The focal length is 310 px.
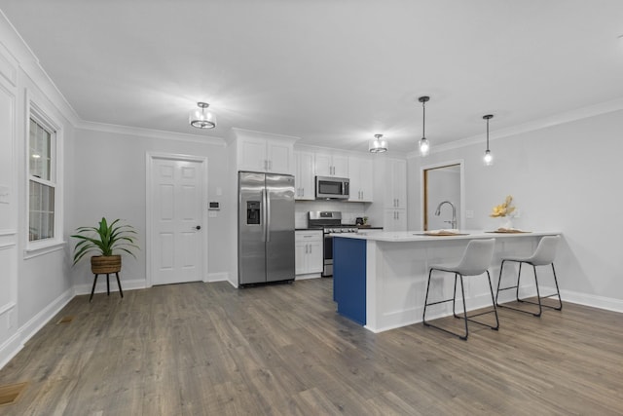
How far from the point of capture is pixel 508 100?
11.4 feet

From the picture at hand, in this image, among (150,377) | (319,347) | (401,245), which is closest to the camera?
(150,377)

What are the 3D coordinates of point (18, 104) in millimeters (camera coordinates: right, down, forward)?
(-2349, -829, 2514)

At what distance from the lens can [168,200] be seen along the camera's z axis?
4.80 m

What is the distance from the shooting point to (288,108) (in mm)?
3730

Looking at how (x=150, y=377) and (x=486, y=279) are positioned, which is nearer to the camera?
(x=150, y=377)

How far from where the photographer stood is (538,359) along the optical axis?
2.29m

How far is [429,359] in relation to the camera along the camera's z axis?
229 centimetres

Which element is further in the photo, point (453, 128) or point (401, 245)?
point (453, 128)

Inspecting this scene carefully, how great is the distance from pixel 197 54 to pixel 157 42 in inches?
11.4

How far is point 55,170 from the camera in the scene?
3.65 meters

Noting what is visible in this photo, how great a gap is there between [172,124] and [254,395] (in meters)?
3.69

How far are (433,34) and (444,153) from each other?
3624 mm

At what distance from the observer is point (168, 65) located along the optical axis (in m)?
2.66

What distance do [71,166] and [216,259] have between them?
7.65 feet

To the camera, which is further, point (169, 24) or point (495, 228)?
point (495, 228)

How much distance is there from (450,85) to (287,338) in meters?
2.83

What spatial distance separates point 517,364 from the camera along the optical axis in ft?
7.25

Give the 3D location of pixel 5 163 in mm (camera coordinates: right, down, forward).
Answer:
(-2246, -329, 2297)

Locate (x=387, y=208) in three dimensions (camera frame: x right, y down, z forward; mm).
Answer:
(1471, 0, 6027)

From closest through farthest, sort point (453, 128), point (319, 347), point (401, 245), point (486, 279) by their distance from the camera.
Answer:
1. point (319, 347)
2. point (401, 245)
3. point (486, 279)
4. point (453, 128)

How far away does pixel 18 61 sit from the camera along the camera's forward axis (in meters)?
2.47

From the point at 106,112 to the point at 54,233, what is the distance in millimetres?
1563
